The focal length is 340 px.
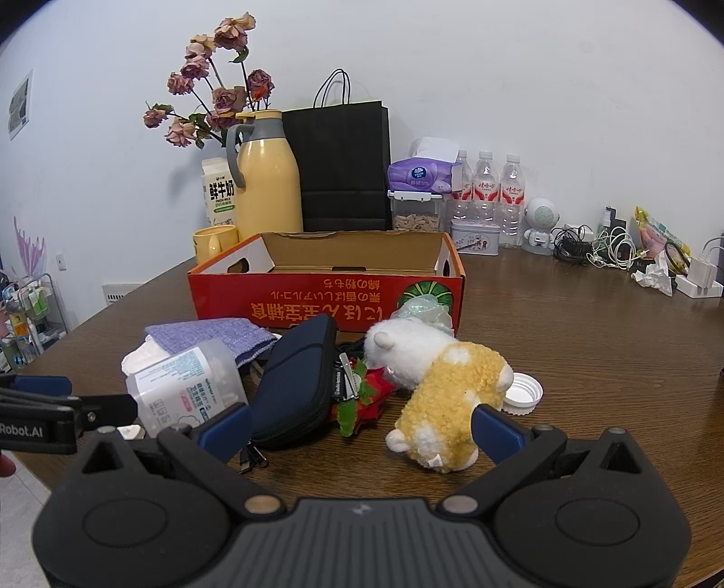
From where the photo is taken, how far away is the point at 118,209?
952mm

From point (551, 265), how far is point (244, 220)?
63.4cm

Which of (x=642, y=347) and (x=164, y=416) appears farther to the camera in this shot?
(x=642, y=347)

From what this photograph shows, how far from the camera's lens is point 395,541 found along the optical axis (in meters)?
0.047

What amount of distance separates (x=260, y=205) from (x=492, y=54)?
649 millimetres

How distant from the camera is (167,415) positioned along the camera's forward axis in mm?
199

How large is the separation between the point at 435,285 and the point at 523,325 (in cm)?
14.1

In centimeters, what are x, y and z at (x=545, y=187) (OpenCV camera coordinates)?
(44.2, -33.6, 67.9)

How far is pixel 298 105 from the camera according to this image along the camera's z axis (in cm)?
71.0

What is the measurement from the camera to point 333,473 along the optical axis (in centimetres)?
20.9

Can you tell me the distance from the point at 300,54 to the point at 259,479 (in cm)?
91.2

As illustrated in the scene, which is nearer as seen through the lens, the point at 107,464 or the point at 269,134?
the point at 107,464

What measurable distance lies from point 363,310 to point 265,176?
38.5 cm

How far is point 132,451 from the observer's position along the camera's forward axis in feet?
0.215

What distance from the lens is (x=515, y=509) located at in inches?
2.03

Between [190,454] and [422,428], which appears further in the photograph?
[422,428]

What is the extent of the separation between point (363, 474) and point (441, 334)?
11.9 cm

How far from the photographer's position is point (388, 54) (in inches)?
23.98

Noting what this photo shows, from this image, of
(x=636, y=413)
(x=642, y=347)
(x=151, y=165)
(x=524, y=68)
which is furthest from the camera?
(x=151, y=165)

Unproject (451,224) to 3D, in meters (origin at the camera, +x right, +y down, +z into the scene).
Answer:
(0.190, -0.220, 0.687)

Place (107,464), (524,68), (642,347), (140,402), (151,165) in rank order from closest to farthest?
(107,464) < (140,402) < (642,347) < (524,68) < (151,165)

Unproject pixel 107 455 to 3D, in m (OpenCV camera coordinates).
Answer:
(-0.069, 0.035, 0.066)

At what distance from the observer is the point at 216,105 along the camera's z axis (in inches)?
21.48
